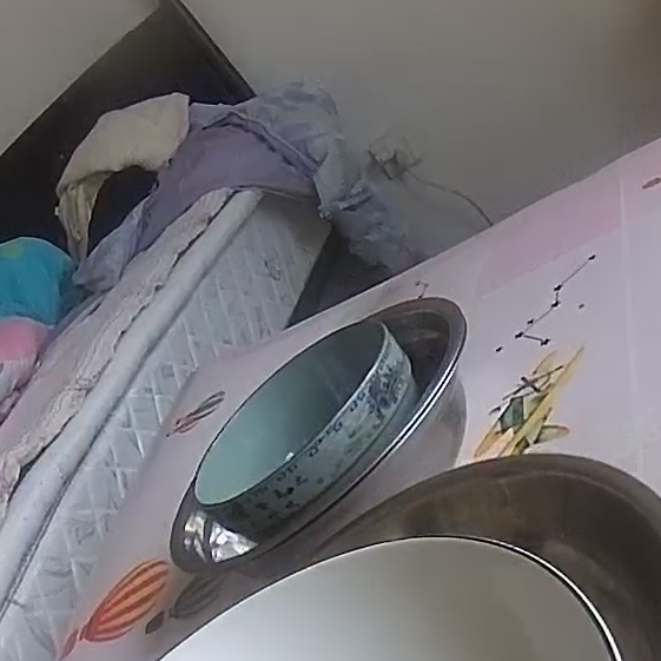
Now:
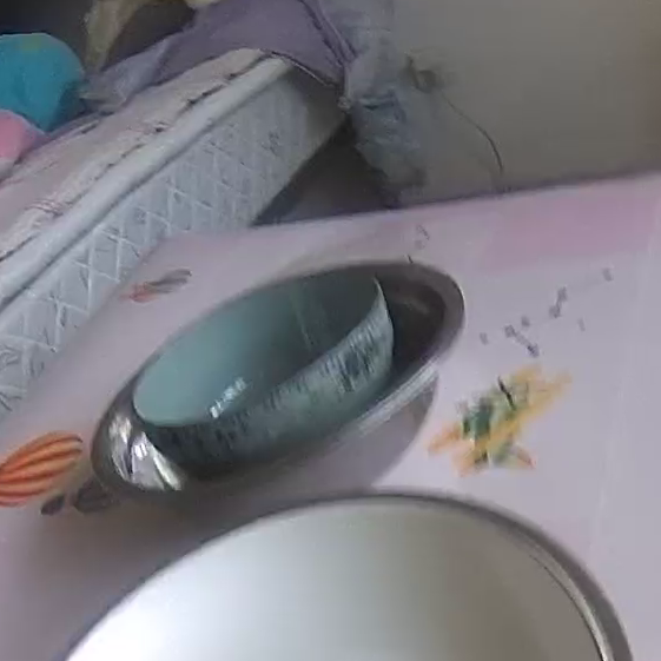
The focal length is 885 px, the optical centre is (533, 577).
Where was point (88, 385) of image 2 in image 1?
[156, 513]
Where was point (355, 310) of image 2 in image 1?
[370, 354]
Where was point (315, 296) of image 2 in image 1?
[331, 355]
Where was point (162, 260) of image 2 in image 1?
[194, 391]
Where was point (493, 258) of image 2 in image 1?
[489, 280]
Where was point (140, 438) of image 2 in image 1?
[214, 527]
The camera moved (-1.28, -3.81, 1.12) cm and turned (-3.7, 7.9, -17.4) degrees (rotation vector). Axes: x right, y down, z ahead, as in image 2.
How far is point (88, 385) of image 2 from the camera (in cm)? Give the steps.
In image 1: (156, 513)
Lens distortion: too large to triangulate
Depth ≈ 48.4 cm
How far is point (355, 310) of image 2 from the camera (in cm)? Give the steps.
In image 1: (370, 354)
Lens distortion: too large to triangulate
Depth ≈ 35.4 cm
